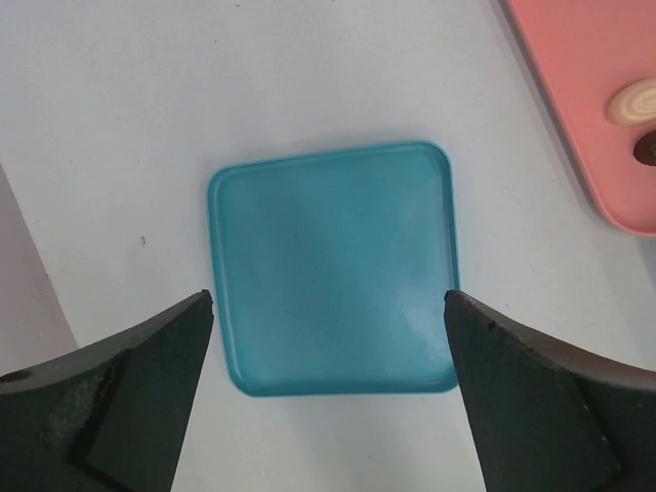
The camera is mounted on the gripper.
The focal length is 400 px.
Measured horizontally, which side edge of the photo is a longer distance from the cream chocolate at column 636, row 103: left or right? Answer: left
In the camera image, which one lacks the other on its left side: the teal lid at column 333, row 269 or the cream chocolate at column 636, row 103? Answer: the teal lid
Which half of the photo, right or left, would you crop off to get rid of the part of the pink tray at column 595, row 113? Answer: right
